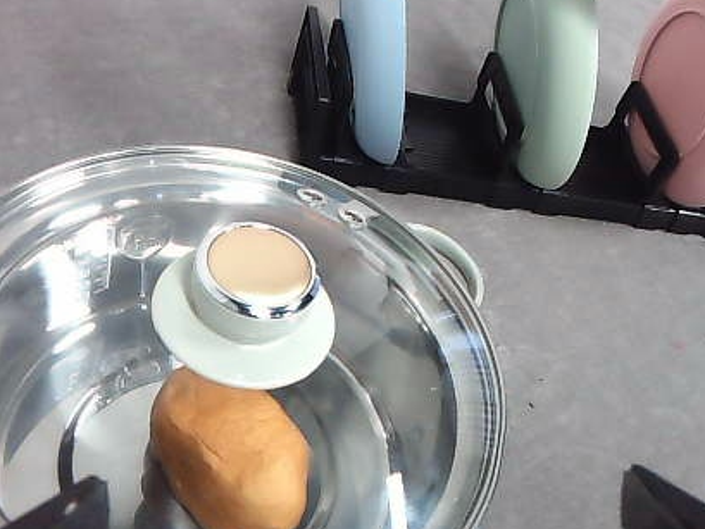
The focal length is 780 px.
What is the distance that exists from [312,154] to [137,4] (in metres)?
0.25

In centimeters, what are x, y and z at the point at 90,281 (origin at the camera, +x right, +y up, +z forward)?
(-12.8, -0.9, 38.8)

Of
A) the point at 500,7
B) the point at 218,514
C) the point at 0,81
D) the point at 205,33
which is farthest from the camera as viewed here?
the point at 205,33

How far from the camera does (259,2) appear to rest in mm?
786

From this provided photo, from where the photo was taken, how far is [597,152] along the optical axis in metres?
0.75

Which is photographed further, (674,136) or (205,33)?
(205,33)

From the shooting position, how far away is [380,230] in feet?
1.30

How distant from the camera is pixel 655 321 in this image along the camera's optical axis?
633 mm

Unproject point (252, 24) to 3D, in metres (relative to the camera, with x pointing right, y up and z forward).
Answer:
(-0.094, 0.225, 0.755)

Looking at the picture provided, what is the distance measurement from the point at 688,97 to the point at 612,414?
0.28 m

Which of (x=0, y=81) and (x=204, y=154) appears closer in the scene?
(x=204, y=154)

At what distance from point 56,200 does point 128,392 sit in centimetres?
11.5

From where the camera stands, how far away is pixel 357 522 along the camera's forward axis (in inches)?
15.92

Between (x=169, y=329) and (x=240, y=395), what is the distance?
0.07m

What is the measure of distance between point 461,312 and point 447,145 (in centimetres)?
33.7

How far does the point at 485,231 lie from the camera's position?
2.130ft

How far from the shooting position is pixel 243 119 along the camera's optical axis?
25.98 inches

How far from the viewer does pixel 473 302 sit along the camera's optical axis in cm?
39.0

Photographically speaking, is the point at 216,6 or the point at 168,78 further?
the point at 216,6

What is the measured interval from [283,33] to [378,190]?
0.21m

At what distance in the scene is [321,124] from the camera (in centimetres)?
59.7

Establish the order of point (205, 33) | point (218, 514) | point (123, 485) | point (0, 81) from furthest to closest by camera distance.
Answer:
1. point (205, 33)
2. point (0, 81)
3. point (123, 485)
4. point (218, 514)

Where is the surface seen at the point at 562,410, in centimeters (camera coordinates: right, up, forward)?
(14.8, -10.3, 54.2)
